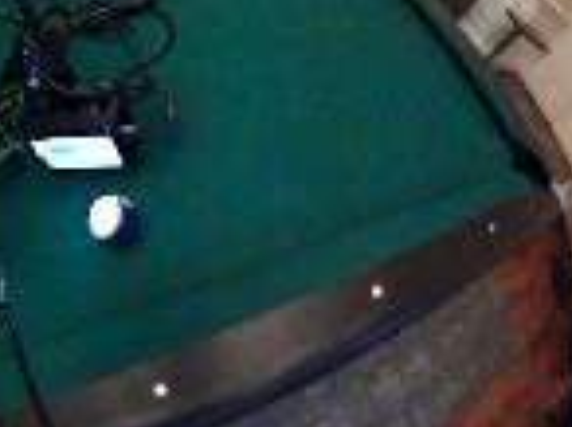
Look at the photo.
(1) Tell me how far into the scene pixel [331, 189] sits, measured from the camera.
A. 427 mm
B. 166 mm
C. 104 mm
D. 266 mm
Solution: A. 427 mm
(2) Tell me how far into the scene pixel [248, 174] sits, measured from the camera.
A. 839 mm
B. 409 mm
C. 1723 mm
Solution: B. 409 mm
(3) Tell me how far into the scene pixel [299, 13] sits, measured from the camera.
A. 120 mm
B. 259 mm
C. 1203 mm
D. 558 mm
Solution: D. 558 mm
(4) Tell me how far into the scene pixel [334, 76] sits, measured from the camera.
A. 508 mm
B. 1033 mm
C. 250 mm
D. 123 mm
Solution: A. 508 mm
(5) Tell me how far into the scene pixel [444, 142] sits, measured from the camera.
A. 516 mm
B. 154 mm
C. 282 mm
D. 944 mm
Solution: A. 516 mm
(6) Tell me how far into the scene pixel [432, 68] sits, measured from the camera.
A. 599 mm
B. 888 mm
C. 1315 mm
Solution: A. 599 mm
